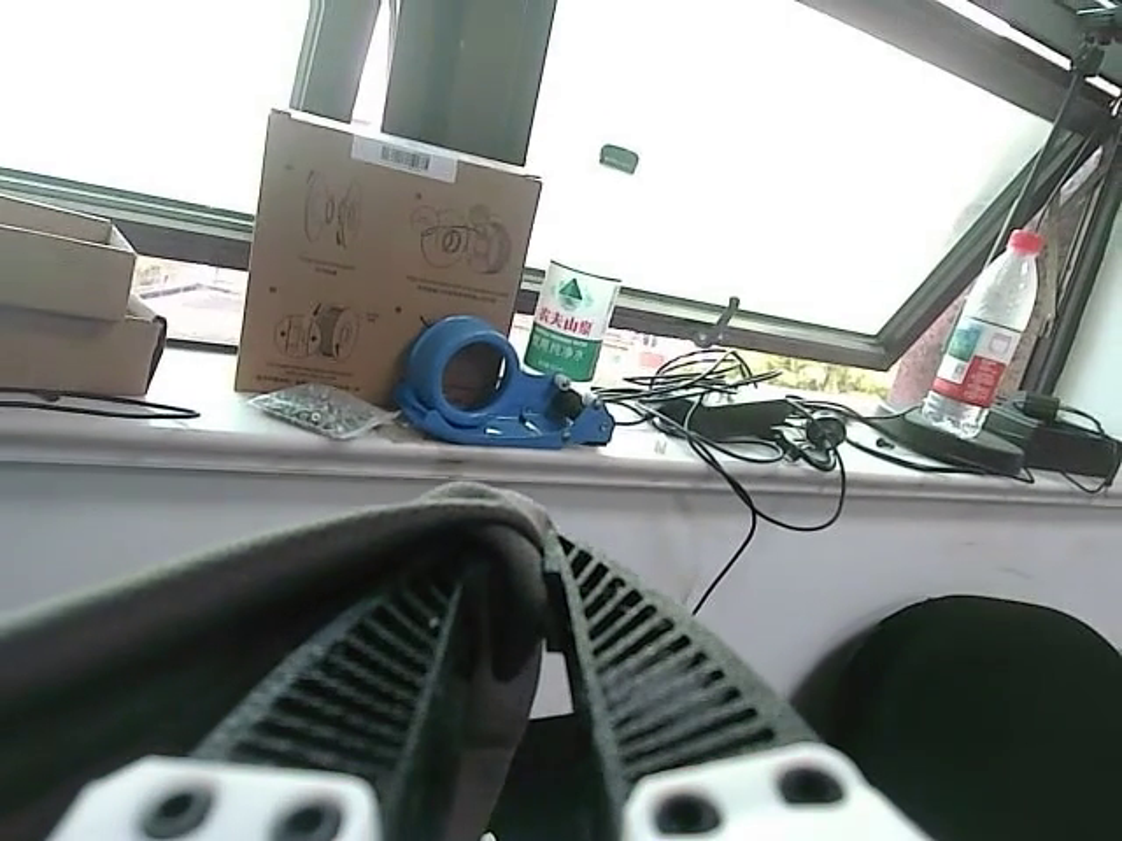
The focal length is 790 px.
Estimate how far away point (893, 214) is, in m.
1.016
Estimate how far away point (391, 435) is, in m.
0.522
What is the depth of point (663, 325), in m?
0.880
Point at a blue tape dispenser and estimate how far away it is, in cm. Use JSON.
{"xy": [535, 410], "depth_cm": 57.7}
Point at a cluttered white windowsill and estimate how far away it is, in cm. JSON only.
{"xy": [232, 438], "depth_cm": 46.3}
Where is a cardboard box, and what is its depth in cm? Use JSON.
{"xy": [383, 235], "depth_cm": 50.7}
